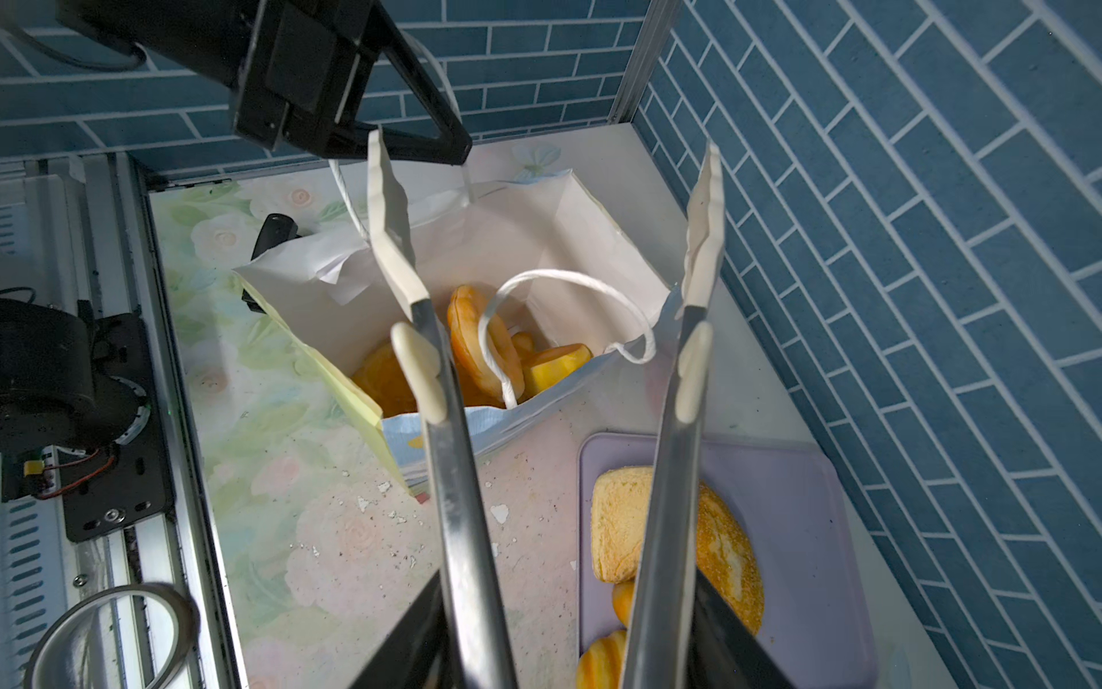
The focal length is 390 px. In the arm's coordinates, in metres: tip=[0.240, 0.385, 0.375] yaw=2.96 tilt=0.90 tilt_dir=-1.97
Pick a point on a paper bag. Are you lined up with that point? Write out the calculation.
Paper bag: pixel (315, 281)
Where the gripper would land if lowered vertically: (468, 549)
Gap right in the picture ≈ -0.113 m
Gap up in the picture ≈ 0.139 m
Picture right, in the arm's axes = (cos(yaw), sin(yaw)) = (cos(2.96), sin(2.96)) = (-0.984, 0.181)
Picture up, in the arm's axes = (-sin(yaw), cos(yaw)) = (-0.181, -0.984)
Move = gap right × picture right + gap up × picture up = -0.113 × (-0.984, 0.181) + 0.139 × (-0.181, -0.984) = (0.086, -0.157) m
Goal = tip + move = (0.240, 0.385) + (0.086, -0.157) = (0.326, 0.228) m
Distance to move = √(0.086² + (-0.157)²) = 0.179 m
Lined up (within 0.02 m)? 0.179 ≥ 0.02, so no
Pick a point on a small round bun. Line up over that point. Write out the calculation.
Small round bun: pixel (468, 302)
Where the gripper would land if lowered vertically: (468, 549)
Gap right in the picture ≈ -0.025 m
Gap up in the picture ≈ 0.179 m
Picture right, in the arm's axes = (cos(yaw), sin(yaw)) = (cos(2.96), sin(2.96)) = (-0.984, 0.181)
Picture up, in the arm's axes = (-sin(yaw), cos(yaw)) = (-0.181, -0.984)
Move = gap right × picture right + gap up × picture up = -0.025 × (-0.984, 0.181) + 0.179 × (-0.181, -0.984) = (-0.008, -0.181) m
Goal = tip + move = (0.240, 0.385) + (-0.008, -0.181) = (0.232, 0.204) m
Distance to move = √((-0.008)² + (-0.181)²) = 0.181 m
Lined up before moving (within 0.02 m)? 0.181 ≥ 0.02, so no
